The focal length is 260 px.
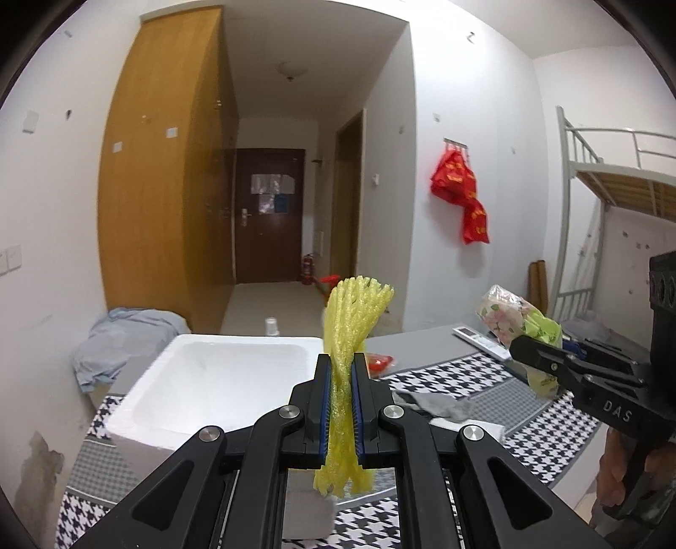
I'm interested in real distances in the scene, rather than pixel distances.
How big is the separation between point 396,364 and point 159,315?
125.3cm

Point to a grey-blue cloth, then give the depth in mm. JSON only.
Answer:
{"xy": [123, 333], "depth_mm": 956}

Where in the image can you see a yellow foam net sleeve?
(352,325)

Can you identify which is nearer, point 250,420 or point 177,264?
point 250,420

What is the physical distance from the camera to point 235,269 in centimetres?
370.4

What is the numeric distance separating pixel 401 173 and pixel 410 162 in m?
0.113

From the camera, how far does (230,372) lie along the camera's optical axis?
0.278 metres

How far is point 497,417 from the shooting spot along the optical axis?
1.160ft

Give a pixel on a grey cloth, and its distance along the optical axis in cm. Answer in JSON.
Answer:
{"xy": [435, 403], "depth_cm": 38.4}

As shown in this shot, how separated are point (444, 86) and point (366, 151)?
88.8 centimetres

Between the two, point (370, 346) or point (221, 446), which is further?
point (370, 346)

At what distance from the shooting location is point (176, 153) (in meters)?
1.017

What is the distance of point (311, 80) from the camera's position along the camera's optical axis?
2097 mm

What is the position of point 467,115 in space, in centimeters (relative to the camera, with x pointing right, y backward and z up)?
(87.4, -131.0, 122.2)

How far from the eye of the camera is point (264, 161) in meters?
3.378

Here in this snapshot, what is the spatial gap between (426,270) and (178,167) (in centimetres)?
154.4

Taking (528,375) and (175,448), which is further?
(528,375)

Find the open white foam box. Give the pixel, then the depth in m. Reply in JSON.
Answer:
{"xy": [220, 375], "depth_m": 0.278}

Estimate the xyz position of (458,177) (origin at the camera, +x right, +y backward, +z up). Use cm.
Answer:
(68.1, -128.3, 67.4)

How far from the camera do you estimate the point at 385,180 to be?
168.7 cm

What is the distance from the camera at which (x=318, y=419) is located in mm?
76
